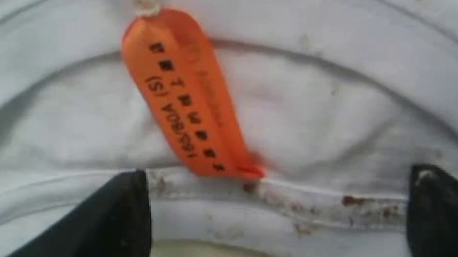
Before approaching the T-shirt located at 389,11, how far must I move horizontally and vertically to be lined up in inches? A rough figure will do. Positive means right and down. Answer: [1, -2]
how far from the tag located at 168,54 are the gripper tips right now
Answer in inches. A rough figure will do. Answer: 2
